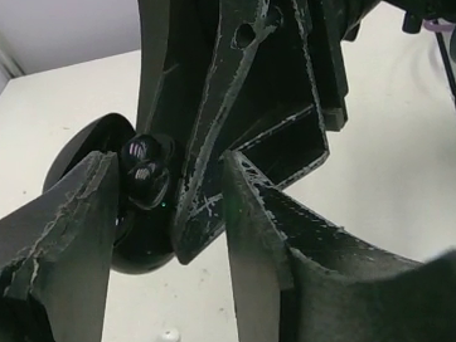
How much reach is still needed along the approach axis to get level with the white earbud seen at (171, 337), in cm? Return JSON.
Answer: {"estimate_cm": 3.5}
